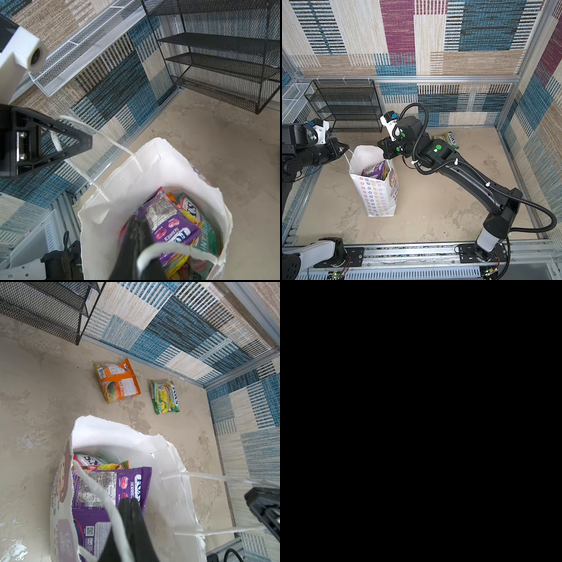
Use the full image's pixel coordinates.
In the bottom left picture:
Under 30 cm from the camera, the green packet at (x=165, y=397)?
[a] Yes [b] No
-> b
Please report the distance between the lens and the orange packet at (x=117, y=383).
[a] 16 cm [b] 29 cm [c] 53 cm [d] 9 cm
-> c
depth of the surface at (x=154, y=380)
[a] 70 cm [b] 47 cm [c] 31 cm [d] 21 cm
-> a
At what distance from the camera does the surface at (x=203, y=468) appear?
[a] 75 cm [b] 151 cm
-> a
Distance of the surface at (x=156, y=539) from the lens?
[a] 24 cm [b] 13 cm [c] 46 cm
-> a
Give an estimate of the distance between the surface at (x=258, y=309) and the green packet at (x=165, y=397).
[a] 38 cm [b] 78 cm
-> a
For this image, determine the depth of the surface at (x=9, y=382).
[a] 24 cm [b] 57 cm [c] 37 cm
-> c
